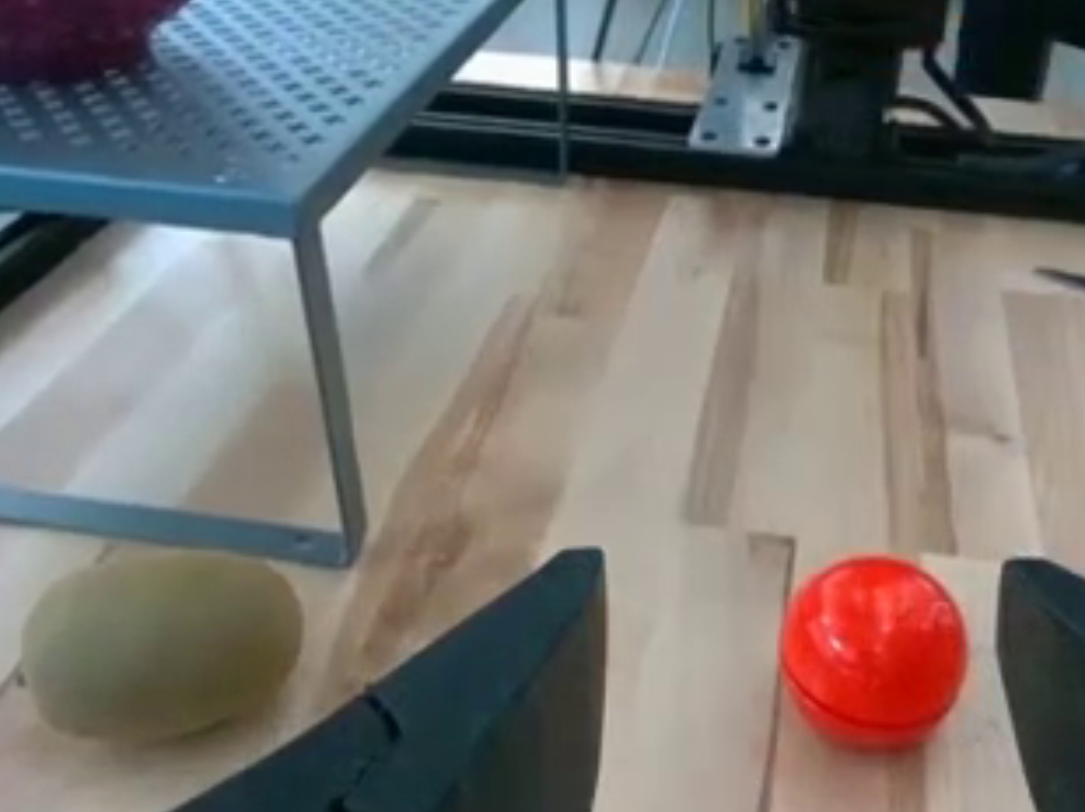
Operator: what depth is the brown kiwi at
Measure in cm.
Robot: 29.9
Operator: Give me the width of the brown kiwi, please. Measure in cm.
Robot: 4.9
